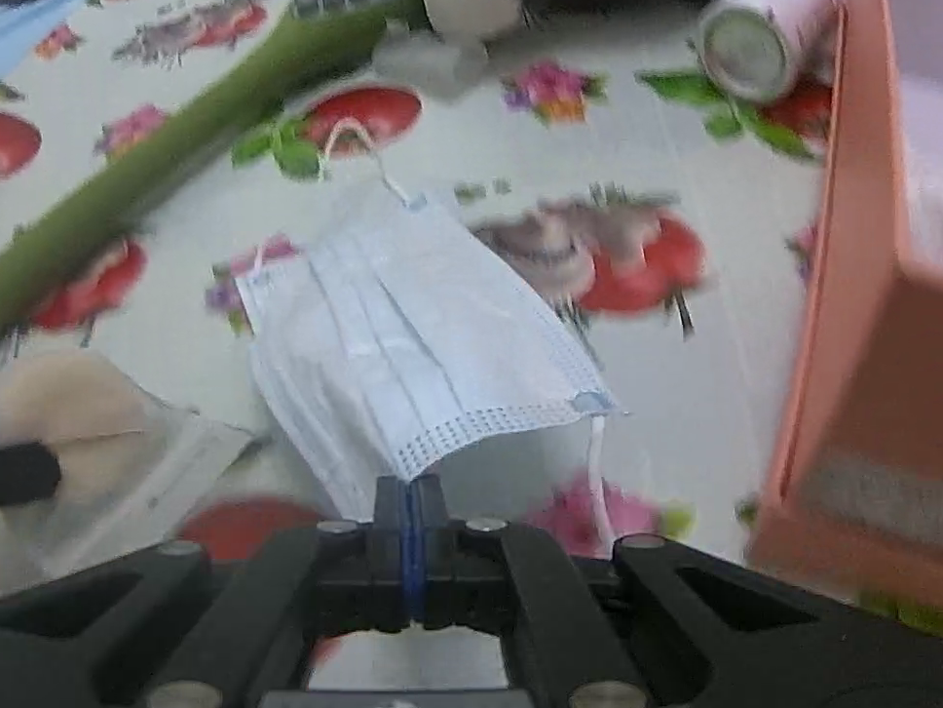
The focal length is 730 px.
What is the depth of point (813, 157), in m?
0.308
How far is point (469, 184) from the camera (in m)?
0.328
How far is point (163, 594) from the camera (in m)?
0.085
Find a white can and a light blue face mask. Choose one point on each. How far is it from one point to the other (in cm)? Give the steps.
White can: pixel (757, 39), depth ≈ 31.5 cm
Light blue face mask: pixel (399, 347), depth ≈ 18.2 cm
Gap in the image plane ≈ 23.6 cm
Depth gap = 31.5 − 18.2 = 13.3 cm
Total distance = √(gap in the image plane² + depth gap²) = √(23.6² + 13.3²) = 27.1 cm
